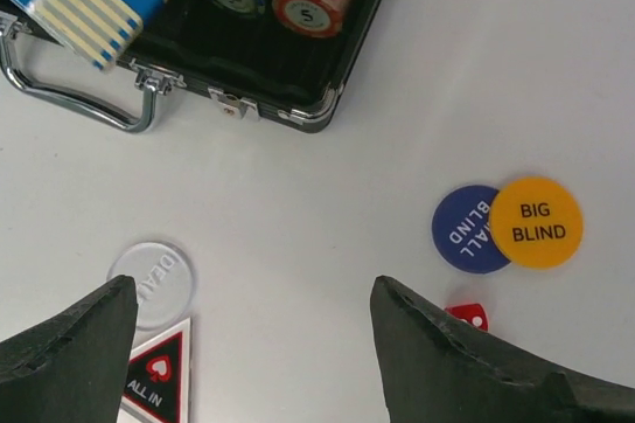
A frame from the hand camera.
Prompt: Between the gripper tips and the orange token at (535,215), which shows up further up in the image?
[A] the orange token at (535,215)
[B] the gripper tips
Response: A

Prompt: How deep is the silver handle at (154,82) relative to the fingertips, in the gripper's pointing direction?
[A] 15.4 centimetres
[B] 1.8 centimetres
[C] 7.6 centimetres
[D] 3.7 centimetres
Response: A

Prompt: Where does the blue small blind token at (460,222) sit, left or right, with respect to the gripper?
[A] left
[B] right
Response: B

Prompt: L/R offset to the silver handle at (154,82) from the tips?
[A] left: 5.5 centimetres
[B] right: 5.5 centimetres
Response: A

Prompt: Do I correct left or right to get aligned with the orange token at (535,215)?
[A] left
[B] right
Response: B

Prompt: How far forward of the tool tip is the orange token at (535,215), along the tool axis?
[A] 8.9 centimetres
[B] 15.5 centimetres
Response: A

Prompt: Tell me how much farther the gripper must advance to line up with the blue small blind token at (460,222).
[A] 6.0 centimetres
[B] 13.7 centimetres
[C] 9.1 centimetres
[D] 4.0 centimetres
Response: C

